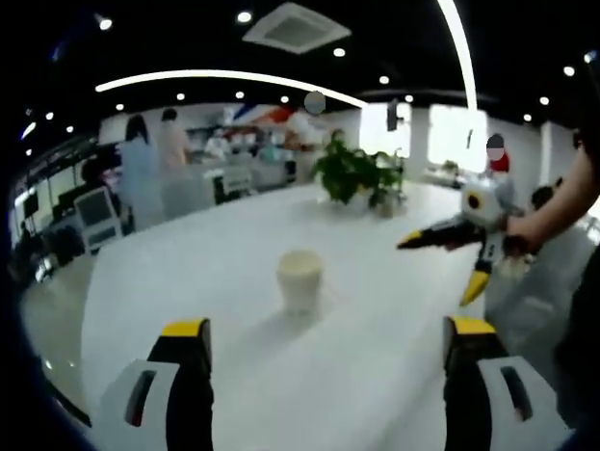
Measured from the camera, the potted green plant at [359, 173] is 750 millimeters away.
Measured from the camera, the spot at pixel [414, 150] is 4537 millimeters away.
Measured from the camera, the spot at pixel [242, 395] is 196 millimeters away.
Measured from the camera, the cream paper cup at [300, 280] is 291 millimeters away.
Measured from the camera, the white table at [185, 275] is 466 millimeters away.
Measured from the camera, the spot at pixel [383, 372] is 217 millimeters away.
